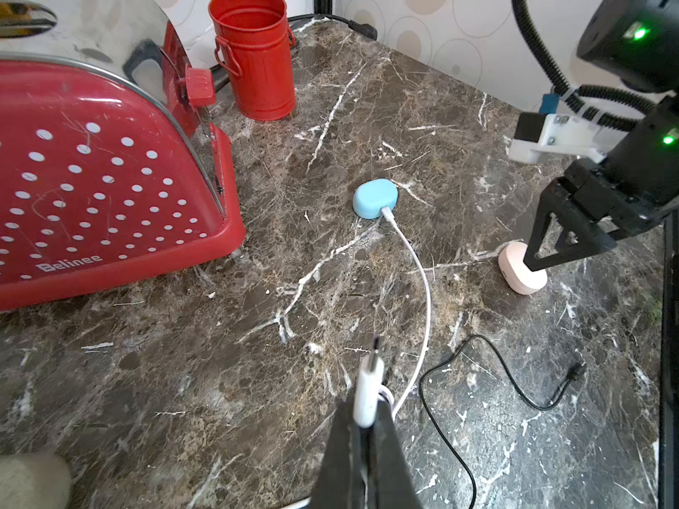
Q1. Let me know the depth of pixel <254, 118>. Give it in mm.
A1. 439 millimetres

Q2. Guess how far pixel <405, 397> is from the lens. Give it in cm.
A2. 24.8 centimetres

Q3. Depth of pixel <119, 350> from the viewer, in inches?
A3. 11.2 inches

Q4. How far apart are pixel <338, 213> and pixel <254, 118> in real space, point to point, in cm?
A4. 20.2 centimetres

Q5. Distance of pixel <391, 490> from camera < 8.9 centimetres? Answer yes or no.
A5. yes

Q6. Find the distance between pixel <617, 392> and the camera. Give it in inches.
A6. 11.2 inches

